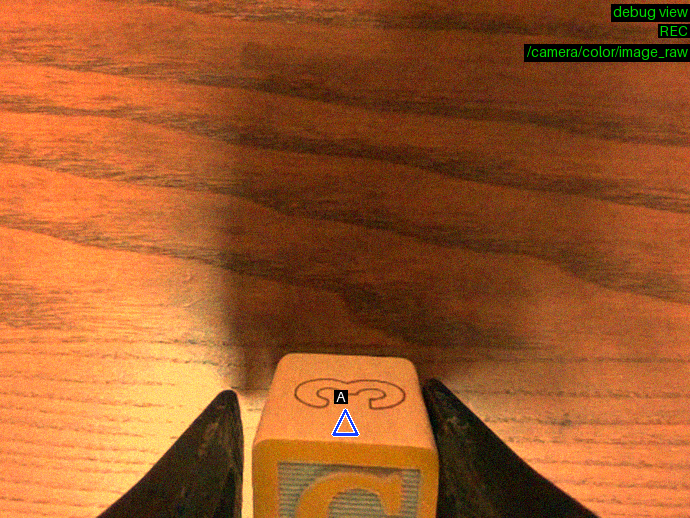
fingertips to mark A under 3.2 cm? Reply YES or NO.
YES.
